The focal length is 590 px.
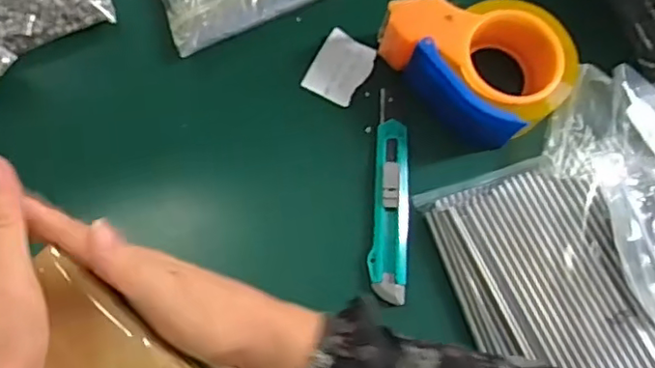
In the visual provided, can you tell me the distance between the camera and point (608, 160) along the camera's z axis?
1.389 ft

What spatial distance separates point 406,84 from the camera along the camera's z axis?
1.702 feet

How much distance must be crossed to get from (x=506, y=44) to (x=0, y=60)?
0.425m

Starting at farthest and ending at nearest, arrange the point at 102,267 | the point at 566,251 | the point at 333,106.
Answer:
the point at 333,106 > the point at 566,251 > the point at 102,267

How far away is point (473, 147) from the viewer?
0.512 meters

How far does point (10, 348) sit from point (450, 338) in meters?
0.333

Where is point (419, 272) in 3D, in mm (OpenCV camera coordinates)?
(70, 71, 477)

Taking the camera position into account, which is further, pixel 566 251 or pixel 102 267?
pixel 566 251

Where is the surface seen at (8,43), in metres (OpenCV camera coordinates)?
(-0.280, -0.123, 0.495)

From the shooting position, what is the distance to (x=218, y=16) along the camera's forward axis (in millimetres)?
514

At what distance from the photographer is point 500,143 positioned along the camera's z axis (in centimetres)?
49.2

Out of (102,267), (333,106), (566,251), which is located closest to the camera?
(102,267)

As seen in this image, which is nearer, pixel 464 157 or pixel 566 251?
pixel 566 251

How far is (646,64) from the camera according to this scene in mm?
538

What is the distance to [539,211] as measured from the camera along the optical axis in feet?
1.568

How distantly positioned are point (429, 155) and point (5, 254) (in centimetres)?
38.3

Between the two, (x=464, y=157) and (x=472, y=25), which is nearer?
(x=472, y=25)

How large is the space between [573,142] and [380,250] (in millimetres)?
171

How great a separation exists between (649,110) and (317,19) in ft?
0.909

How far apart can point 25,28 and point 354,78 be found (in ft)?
0.949

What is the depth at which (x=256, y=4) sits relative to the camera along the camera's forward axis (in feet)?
1.704

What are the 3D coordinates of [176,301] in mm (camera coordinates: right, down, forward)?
(-71, 54, 266)

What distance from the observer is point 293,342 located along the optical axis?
0.285 m
